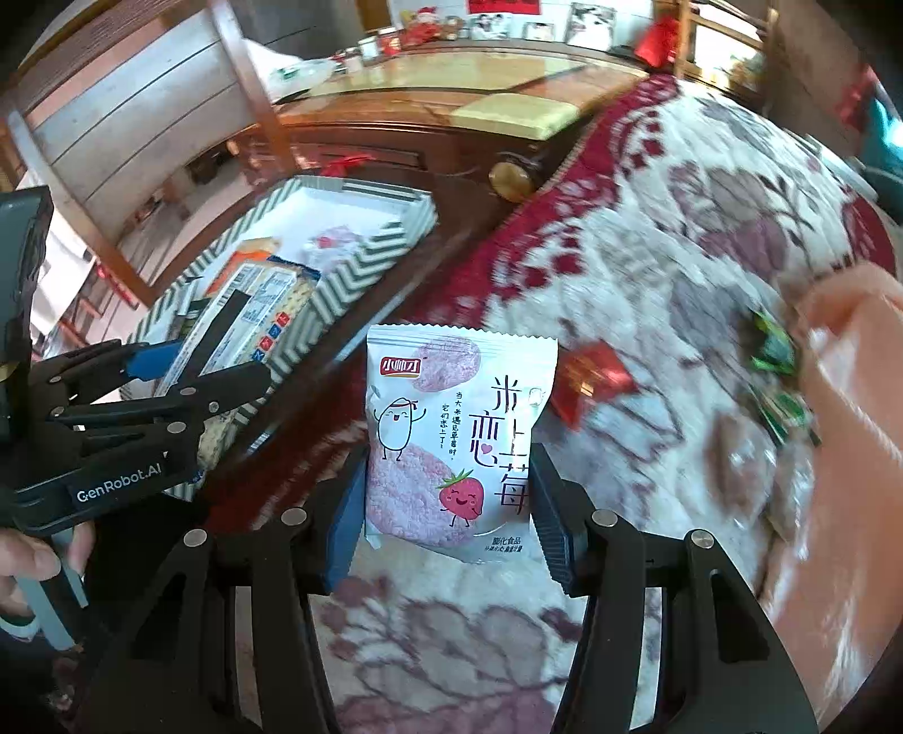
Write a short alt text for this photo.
A black gripper holds up a small snack packet above a flower-patterned cover, with other wrapped items lying nearby.
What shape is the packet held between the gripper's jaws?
Roughly rectangular
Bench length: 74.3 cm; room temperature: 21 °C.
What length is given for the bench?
The bench length is given as 74.3 cm.
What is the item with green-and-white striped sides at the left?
An open box
How wide does the strawberry pouch @ (457, 435) measure?
52 millimetres
